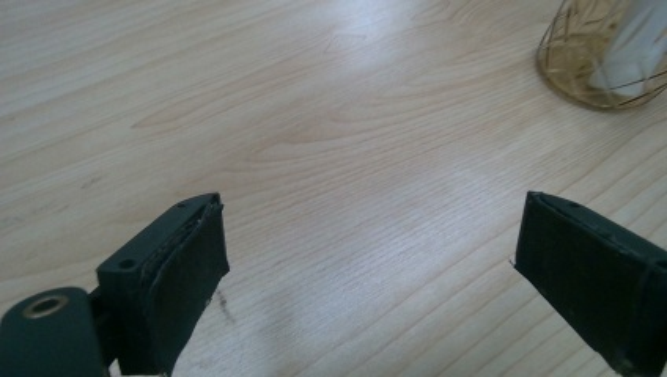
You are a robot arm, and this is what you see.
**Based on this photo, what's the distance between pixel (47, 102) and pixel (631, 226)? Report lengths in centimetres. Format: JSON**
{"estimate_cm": 32.9}

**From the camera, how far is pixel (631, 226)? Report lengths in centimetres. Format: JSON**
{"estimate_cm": 16.5}

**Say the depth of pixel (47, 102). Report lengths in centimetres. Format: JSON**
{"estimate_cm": 20.6}

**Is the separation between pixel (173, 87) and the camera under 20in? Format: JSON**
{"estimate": true}

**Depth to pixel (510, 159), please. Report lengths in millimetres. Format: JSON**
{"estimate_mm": 184}

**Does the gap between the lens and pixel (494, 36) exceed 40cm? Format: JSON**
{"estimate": false}

